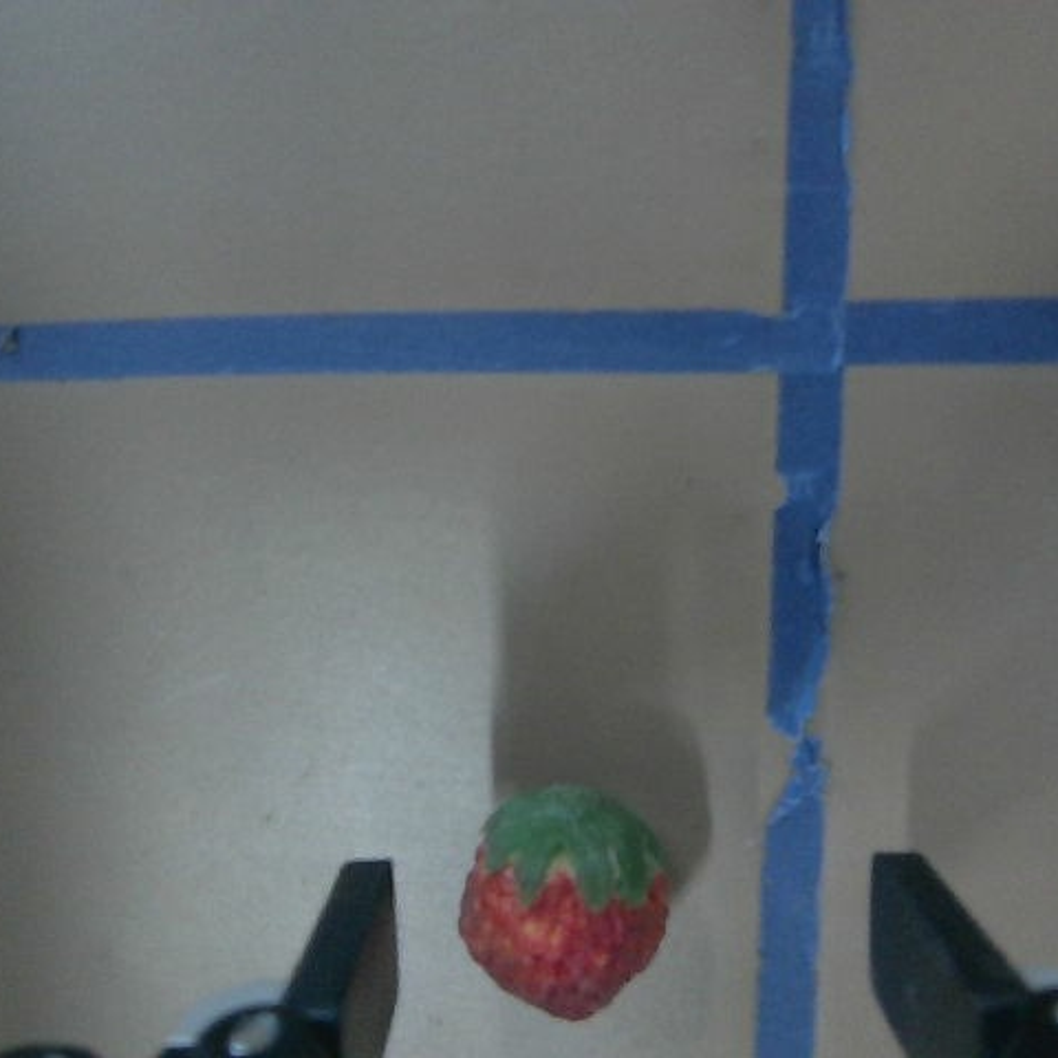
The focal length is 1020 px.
Question: Would the strawberry make it through a 2 centimetres-wide passage?
Answer: no

Question: depth of the strawberry
In centimetres, please.
Answer: 14.5 centimetres

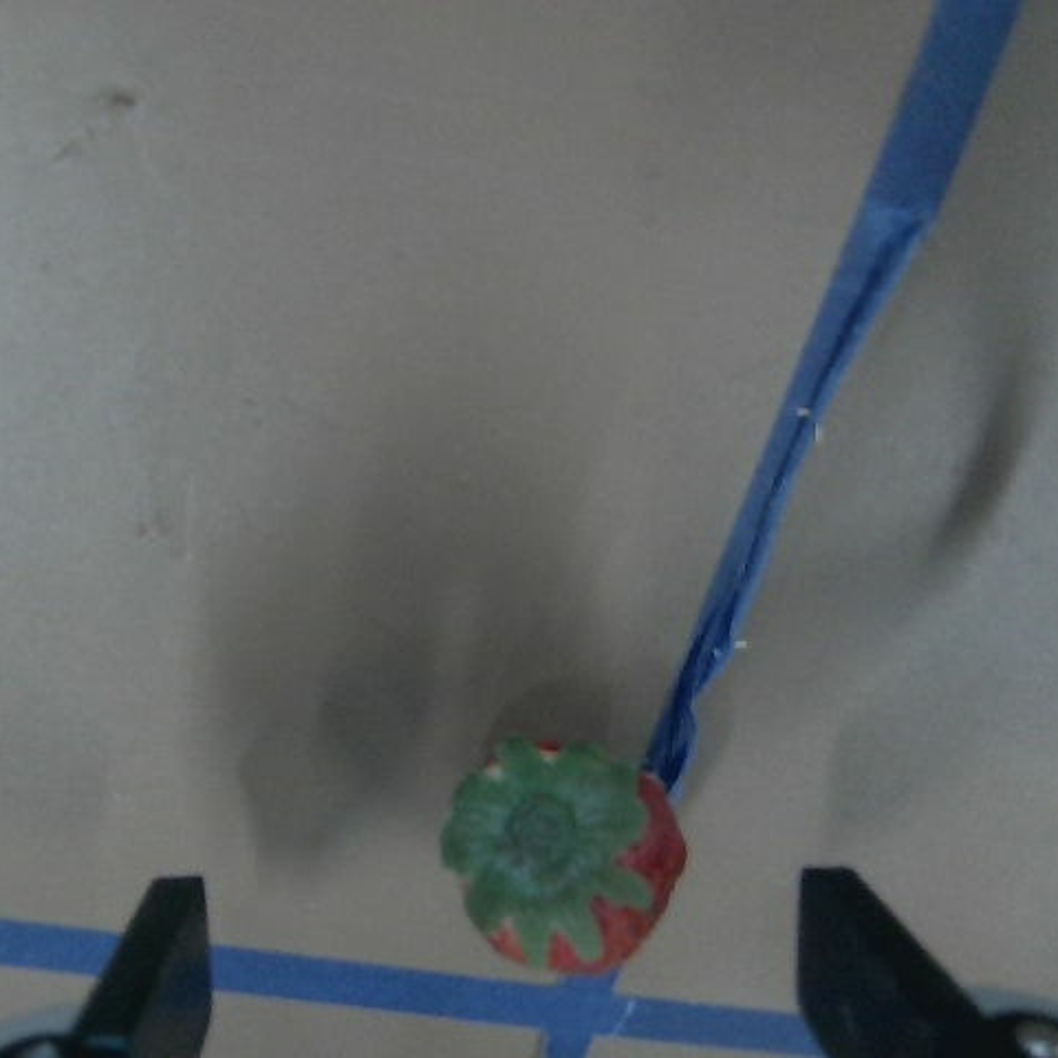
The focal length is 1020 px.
Question: depth of the strawberry
In centimetres, please.
Answer: 13.0 centimetres

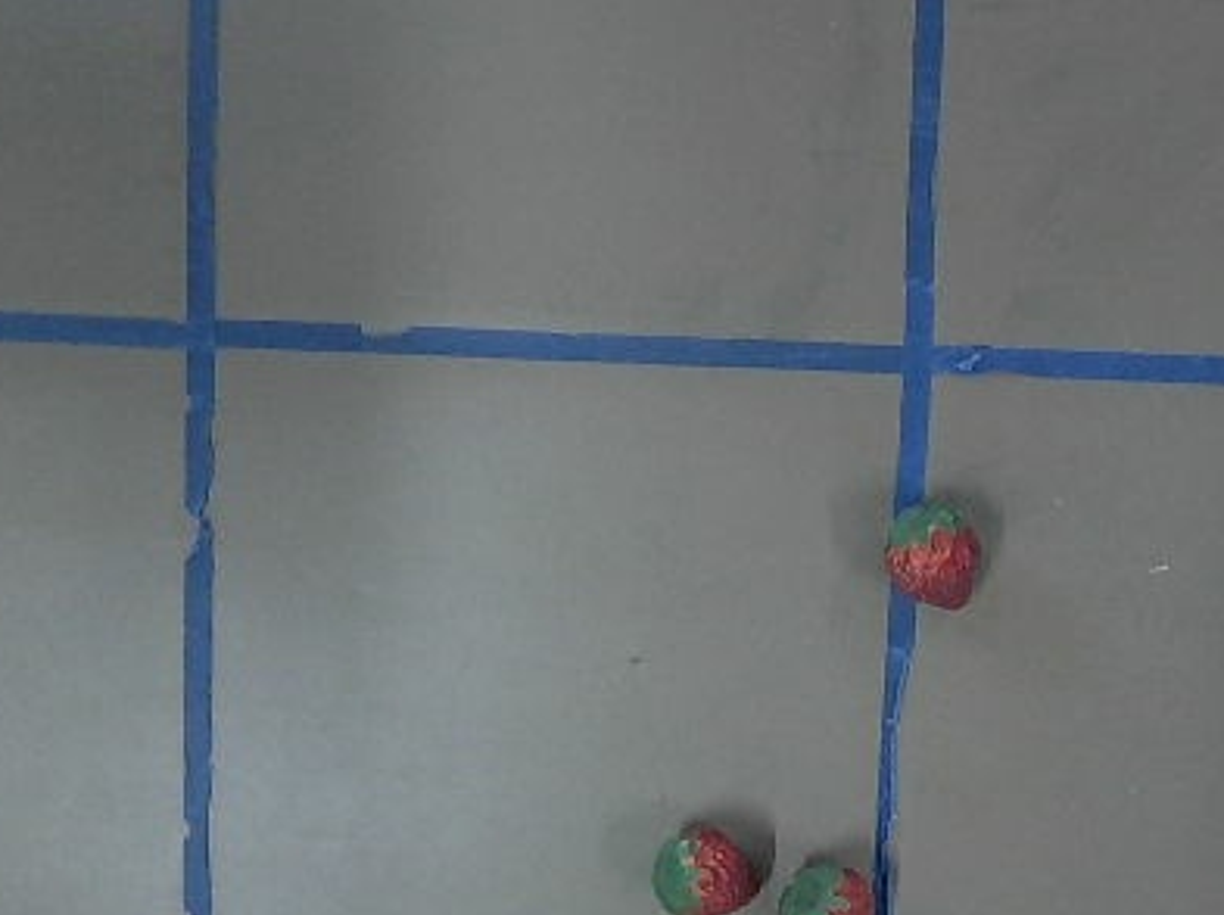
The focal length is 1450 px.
Question: depth of the strawberry at (935, 549)
In centimetres, please.
Answer: 47.2 centimetres

